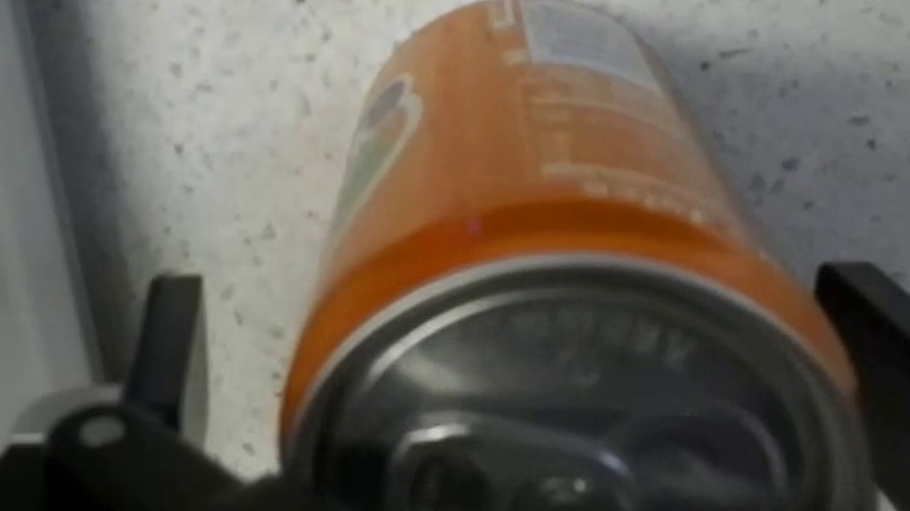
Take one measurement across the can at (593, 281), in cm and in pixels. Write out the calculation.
Physical span ≈ 4.6 cm
Edge pixels: (317, 288), (790, 277)
Span in the image = sqrt((790 - 317)^2 + (288 - 277)^2) = 473 px
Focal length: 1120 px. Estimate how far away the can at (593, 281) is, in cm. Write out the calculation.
Distance from the camera = focal length * physical span / span in the image = 1120 * 4.6 / 473 = 10.9 cm
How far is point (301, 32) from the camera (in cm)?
19.8
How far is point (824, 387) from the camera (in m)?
0.10
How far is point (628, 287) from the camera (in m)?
0.10
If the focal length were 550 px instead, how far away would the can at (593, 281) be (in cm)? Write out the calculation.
Distance from the camera = focal length * physical span / span in the image = 550 * 4.6 / 473 = 5.3 cm
